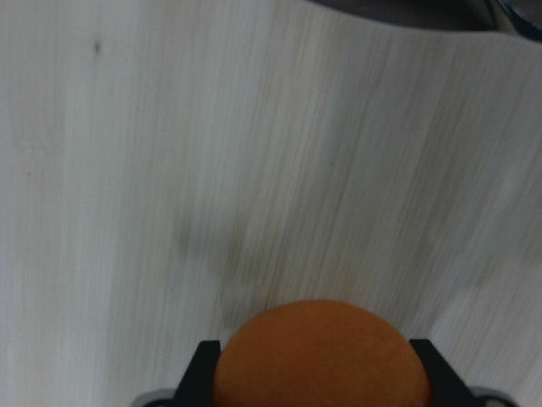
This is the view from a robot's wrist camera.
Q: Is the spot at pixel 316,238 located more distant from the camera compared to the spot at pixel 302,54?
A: Yes.
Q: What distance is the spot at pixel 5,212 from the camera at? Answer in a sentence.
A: In this image, the depth of the spot at pixel 5,212 is roughly 5.7 inches.
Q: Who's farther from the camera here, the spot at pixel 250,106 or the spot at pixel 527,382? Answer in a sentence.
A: In terms of distance to the camera, between the spot at pixel 250,106 and the spot at pixel 527,382 the larger belongs to the spot at pixel 527,382.
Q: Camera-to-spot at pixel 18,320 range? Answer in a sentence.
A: Relative to the camera, the spot at pixel 18,320 sits at a depth of 6.3 inches.
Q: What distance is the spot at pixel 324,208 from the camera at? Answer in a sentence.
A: The spot at pixel 324,208 lies at roughly 5.7 inches from the camera.
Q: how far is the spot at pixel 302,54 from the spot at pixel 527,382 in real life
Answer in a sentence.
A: A string stretched from the spot at pixel 527,382 to the spot at pixel 302,54 would measure 6.4 inches.
